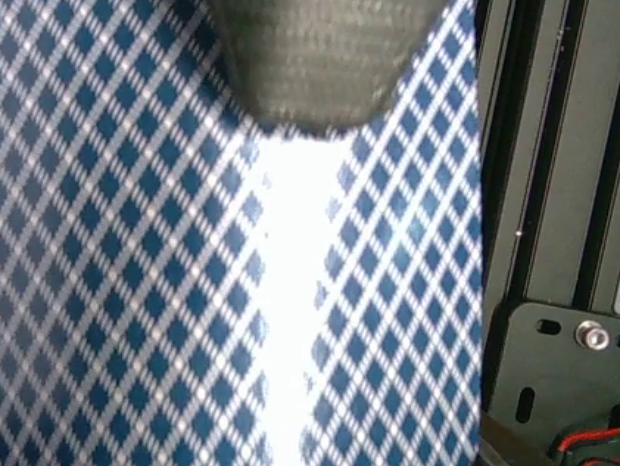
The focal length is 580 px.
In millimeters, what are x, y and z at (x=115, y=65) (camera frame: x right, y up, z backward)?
(-21, 18, -61)

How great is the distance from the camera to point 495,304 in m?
0.270

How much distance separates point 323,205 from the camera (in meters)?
0.063

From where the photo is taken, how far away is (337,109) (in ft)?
0.200

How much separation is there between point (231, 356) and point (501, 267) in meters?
0.230

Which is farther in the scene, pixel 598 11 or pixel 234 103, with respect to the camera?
pixel 598 11

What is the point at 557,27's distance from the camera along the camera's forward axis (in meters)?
0.264

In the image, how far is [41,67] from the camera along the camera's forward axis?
6.2 centimetres

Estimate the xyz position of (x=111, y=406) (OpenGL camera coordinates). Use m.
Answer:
(-0.021, -0.018, -0.059)

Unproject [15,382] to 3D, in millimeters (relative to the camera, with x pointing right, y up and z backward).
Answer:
(-33, -17, -62)

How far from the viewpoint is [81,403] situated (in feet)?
0.195

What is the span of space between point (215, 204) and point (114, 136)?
0.045 ft

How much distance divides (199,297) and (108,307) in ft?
0.033

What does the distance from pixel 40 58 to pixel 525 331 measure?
241 millimetres

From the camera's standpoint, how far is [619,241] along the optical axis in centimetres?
27.1

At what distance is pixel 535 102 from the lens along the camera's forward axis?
0.869ft

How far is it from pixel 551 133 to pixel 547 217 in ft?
0.122

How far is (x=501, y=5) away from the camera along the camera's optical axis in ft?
0.871

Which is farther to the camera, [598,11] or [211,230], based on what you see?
[598,11]

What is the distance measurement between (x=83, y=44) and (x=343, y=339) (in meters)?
0.044

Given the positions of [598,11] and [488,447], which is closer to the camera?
[488,447]
